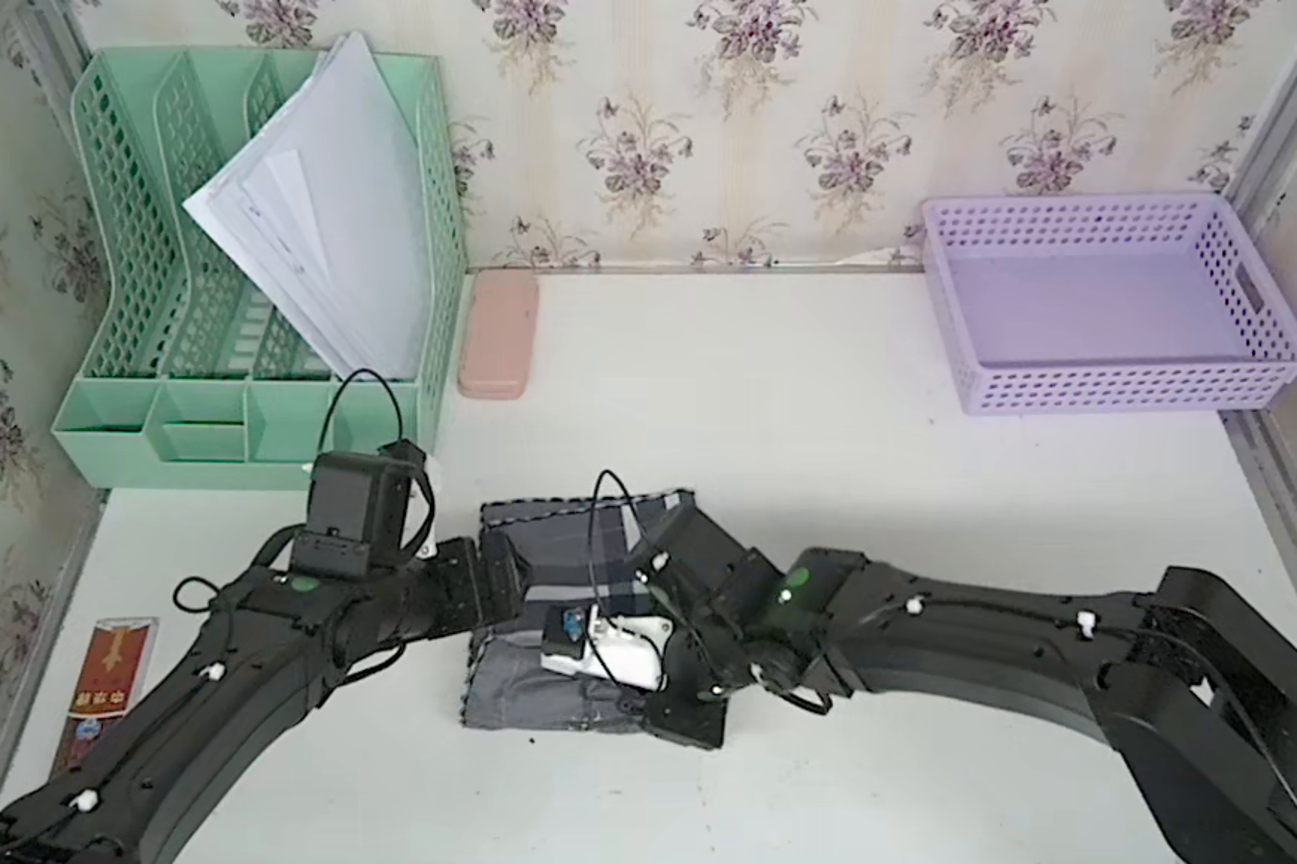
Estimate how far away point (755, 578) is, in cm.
70.1
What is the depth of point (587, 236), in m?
1.24
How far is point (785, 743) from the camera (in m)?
0.89
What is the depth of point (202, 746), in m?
0.51
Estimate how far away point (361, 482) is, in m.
0.68
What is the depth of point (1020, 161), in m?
1.18
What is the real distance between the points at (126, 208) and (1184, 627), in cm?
101.9
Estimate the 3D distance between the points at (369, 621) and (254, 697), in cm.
12.2
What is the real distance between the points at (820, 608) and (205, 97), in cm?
81.7
